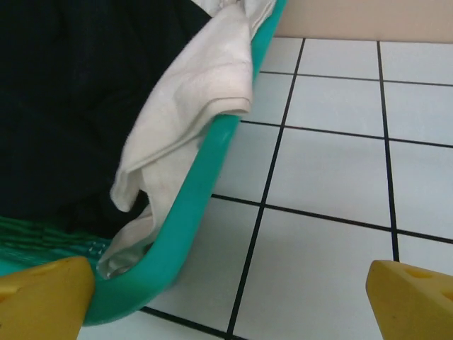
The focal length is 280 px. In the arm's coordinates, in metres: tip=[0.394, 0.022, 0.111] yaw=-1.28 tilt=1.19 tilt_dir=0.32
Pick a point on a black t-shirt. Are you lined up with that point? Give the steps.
Black t-shirt: pixel (71, 91)
Spot straight below the gripper: (241, 339)
Offset right in the image ≈ -0.108 m
Offset up in the image ≈ 0.130 m
Image right, in the arm's axes = (cos(yaw), sin(yaw)) = (cos(-1.28), sin(-1.28)) = (0.287, -0.958)
Image up, in the arm's axes = (-sin(yaw), cos(yaw)) = (0.958, 0.287)
Move = offset right · image right + offset up · image up = -0.108 · (0.287, -0.958) + 0.130 · (0.958, 0.287) = (0.094, 0.141) m
New position = tip + move = (0.394, 0.022) + (0.094, 0.141) = (0.488, 0.163) m
Distance to move = √(0.094² + 0.141²) = 0.169 m
Lined up (within 0.02 m)? 0.169 ≥ 0.02, so no
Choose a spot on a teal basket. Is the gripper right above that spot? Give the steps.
Teal basket: pixel (192, 219)
Spot straight below the gripper: (241, 339)
Offset right in the image ≈ -0.014 m
Offset up in the image ≈ 0.022 m
Image right, in the arm's axes = (cos(yaw), sin(yaw)) = (cos(-1.28), sin(-1.28)) = (0.287, -0.958)
Image up, in the arm's axes = (-sin(yaw), cos(yaw)) = (0.958, 0.287)
Move = offset right · image right + offset up · image up = -0.014 · (0.287, -0.958) + 0.022 · (0.958, 0.287) = (0.017, 0.020) m
New position = tip + move = (0.394, 0.022) + (0.017, 0.020) = (0.411, 0.042) m
Distance to move = √(0.017² + 0.020²) = 0.026 m
Lined up (within 0.02 m)? 0.026 ≥ 0.02, so no
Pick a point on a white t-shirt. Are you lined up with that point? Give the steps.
White t-shirt: pixel (192, 127)
Spot straight below the gripper: (241, 339)
Offset right in the image ≈ -0.018 m
Offset up in the image ≈ 0.075 m
Image right, in the arm's axes = (cos(yaw), sin(yaw)) = (cos(-1.28), sin(-1.28)) = (0.287, -0.958)
Image up, in the arm's axes = (-sin(yaw), cos(yaw)) = (0.958, 0.287)
Move = offset right · image right + offset up · image up = -0.018 · (0.287, -0.958) + 0.075 · (0.958, 0.287) = (0.067, 0.039) m
New position = tip + move = (0.394, 0.022) + (0.067, 0.039) = (0.461, 0.061) m
Distance to move = √(0.067² + 0.039²) = 0.078 m
Lined up (within 0.02 m)? 0.078 ≥ 0.02, so no
